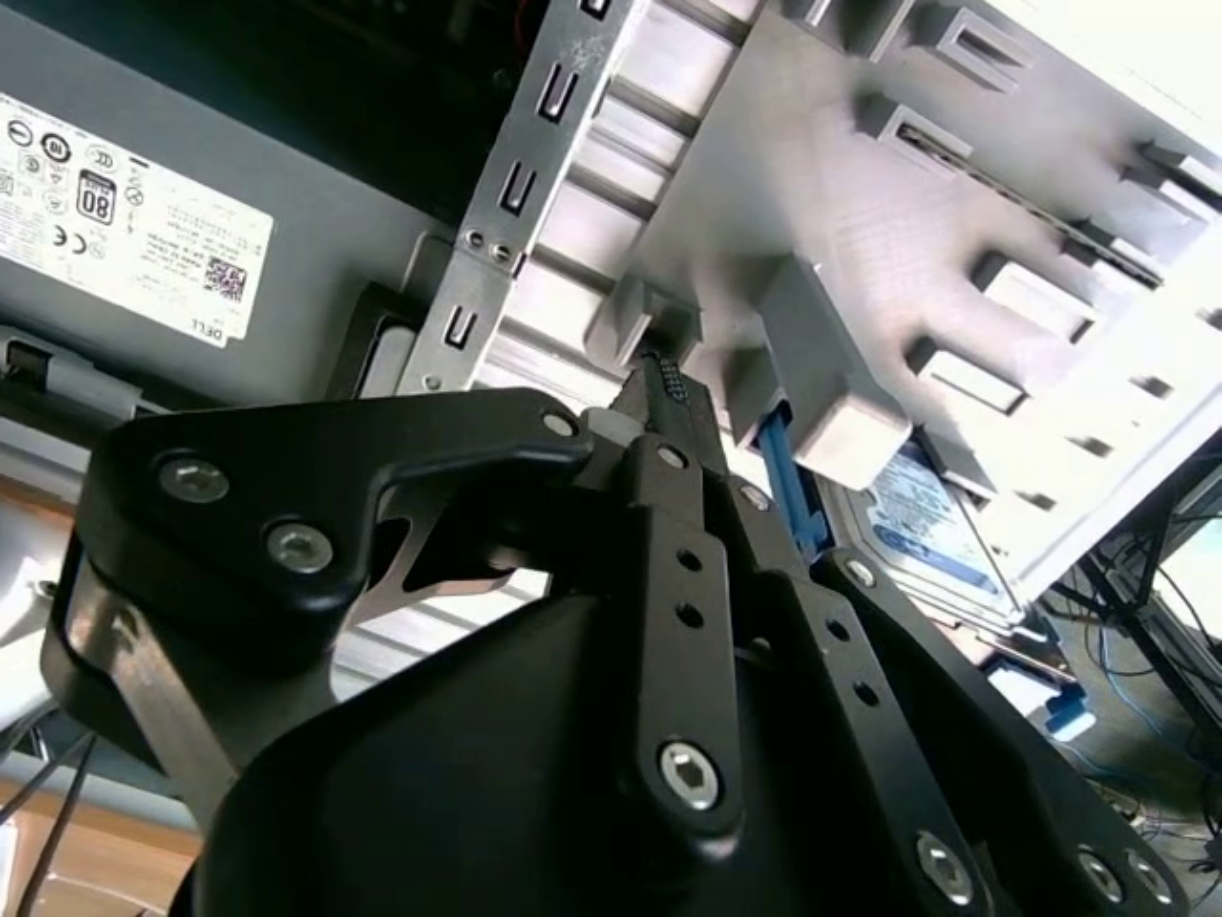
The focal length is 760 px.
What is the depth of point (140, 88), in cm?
17.3
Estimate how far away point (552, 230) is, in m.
0.34
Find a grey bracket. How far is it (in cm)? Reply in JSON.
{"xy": [583, 39], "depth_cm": 15.2}
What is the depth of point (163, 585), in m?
0.07
